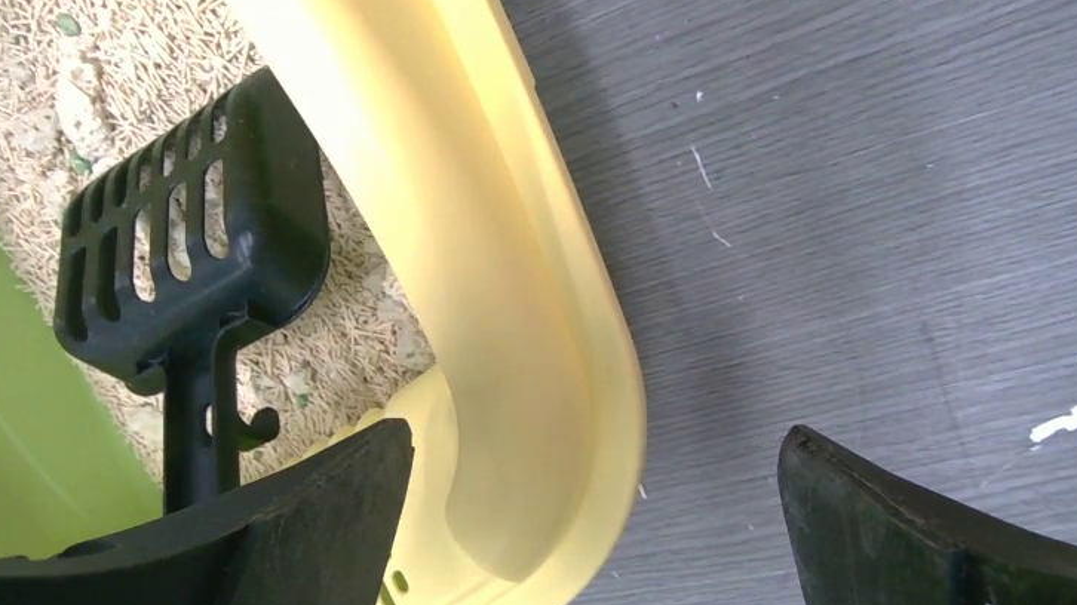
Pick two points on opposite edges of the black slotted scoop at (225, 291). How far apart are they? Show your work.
Actual size ~ 8.8 cm
Opposite edges: (101, 370), (328, 227)
Apparent size = sqrt((328 - 101)**2 + (370 - 227)**2) = 268 px
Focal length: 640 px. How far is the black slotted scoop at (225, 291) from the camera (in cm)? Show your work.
Distance from the camera = focal length * actual size / apparent size = 640 * 8.8 / 268 = 21.0 cm
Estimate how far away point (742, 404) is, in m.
0.232
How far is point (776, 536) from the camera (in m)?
0.234
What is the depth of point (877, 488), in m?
0.101
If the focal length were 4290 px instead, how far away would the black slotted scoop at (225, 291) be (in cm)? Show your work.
Distance from the camera = focal length * actual size / apparent size = 4290 * 8.8 / 268 = 140.9 cm
